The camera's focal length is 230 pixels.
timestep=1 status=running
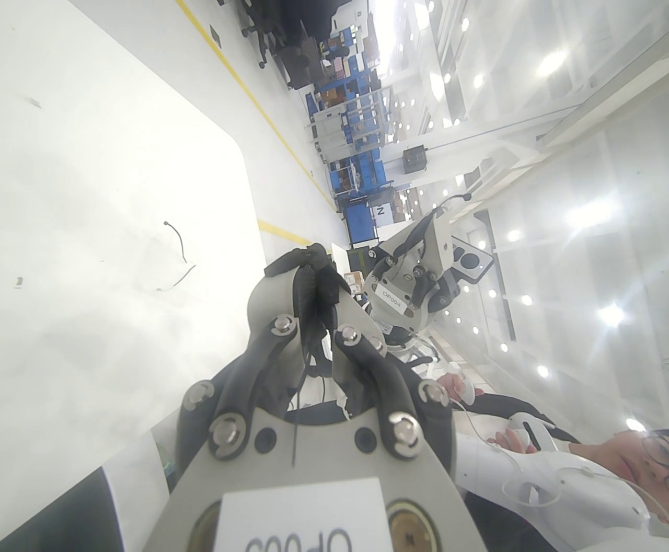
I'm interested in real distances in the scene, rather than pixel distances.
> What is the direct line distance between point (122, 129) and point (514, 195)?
Looks like 6.84 m.
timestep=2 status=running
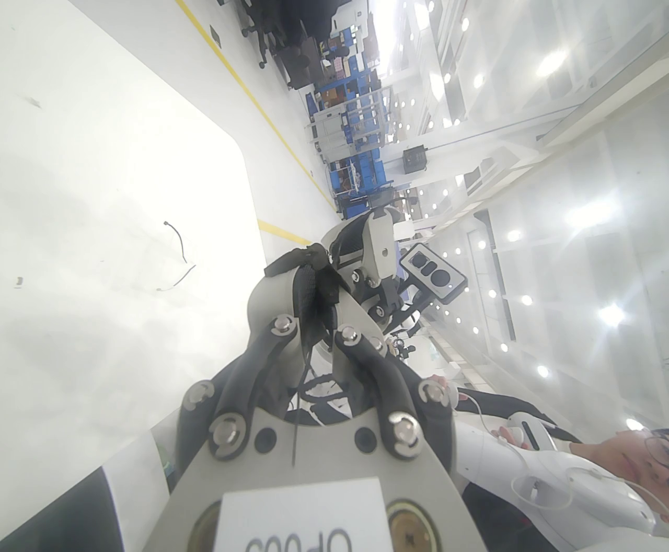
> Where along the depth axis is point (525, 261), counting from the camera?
I'd say 4.98 m.
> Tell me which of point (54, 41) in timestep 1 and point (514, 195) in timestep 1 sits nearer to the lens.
Point (54, 41) in timestep 1.
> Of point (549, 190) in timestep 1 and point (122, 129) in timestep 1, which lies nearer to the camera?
Looks like point (122, 129) in timestep 1.
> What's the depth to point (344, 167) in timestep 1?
The camera is 5.91 m from point (344, 167) in timestep 1.
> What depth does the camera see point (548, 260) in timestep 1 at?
Depth: 4.56 m.
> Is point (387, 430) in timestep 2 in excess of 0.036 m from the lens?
Yes.
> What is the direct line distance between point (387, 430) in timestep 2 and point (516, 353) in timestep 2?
7.03 m
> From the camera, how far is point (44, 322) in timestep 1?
The depth is 0.24 m.
